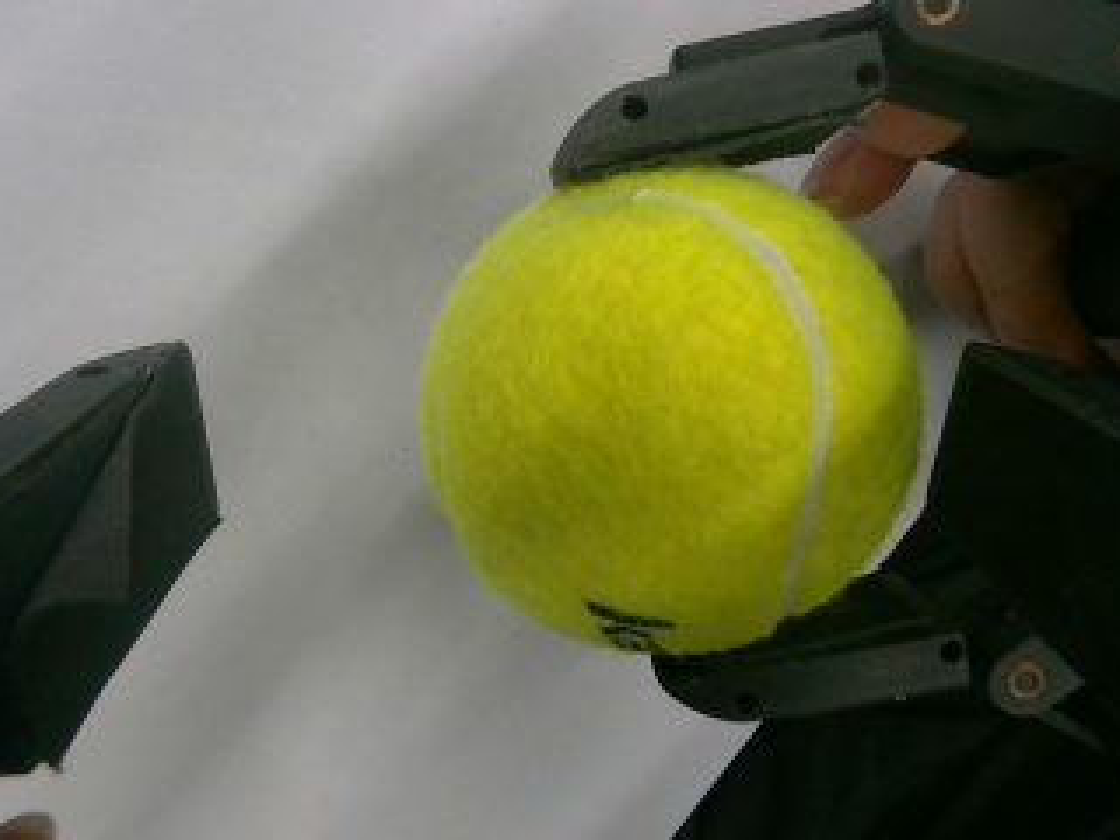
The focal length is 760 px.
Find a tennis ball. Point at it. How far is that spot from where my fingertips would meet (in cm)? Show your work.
Where the fingertips would meet: at (573, 387), depth: about 10.8 cm
Tennis ball: at (670, 379), depth: about 9.1 cm
Ahead = object depth - fingertip depth = 9.1 - 10.8 = -1.7 cm
Right of the fingertips: about 1.1 cm
Down from the fingertips: about 0.0 cm
Straight-line distance = sqrt(ahead^2 + right^2 + down^2) = sqrt((-1.7)^2 + 1.1^2 + 0.0^2) = 2.0 cm
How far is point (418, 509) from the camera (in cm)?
17.2
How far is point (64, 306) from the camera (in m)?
0.148
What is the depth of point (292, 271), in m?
0.160
